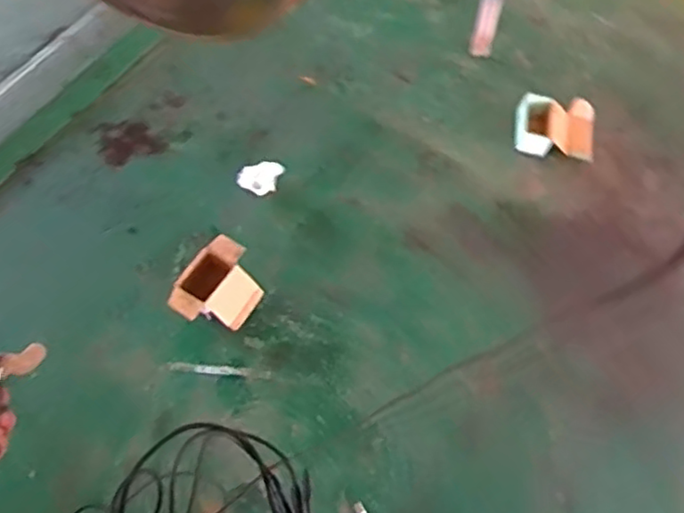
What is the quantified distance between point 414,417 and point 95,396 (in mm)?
741

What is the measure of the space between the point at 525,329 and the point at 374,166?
60.0 centimetres

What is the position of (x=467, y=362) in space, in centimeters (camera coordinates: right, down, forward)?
(31.4, 26.5, 168.6)

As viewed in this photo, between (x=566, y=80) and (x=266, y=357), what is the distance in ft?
3.991

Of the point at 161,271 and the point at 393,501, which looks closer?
the point at 393,501

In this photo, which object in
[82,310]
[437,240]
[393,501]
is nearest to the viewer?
[393,501]

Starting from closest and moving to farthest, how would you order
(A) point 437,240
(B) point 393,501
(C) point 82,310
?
1. (B) point 393,501
2. (C) point 82,310
3. (A) point 437,240

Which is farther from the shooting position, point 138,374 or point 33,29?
point 33,29

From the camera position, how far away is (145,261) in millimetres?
1694

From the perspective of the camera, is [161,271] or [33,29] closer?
[161,271]

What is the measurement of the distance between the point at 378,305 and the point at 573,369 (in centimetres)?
51.1

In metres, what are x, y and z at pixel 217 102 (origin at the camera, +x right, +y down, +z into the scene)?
(-0.359, -0.444, 1.943)

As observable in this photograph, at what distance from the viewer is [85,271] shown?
167.9 centimetres

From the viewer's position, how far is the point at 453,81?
201.5 centimetres

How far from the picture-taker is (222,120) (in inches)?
74.96

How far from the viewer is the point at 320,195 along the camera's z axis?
1819mm

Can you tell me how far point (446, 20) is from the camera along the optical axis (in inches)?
86.15

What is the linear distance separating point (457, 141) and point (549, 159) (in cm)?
26.1

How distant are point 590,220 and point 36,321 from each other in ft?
4.779

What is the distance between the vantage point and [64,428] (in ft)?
4.953

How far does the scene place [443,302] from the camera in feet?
5.784

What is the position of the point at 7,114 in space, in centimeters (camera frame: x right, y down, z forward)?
(-90.3, -38.3, 181.4)

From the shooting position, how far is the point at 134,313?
64.22 inches
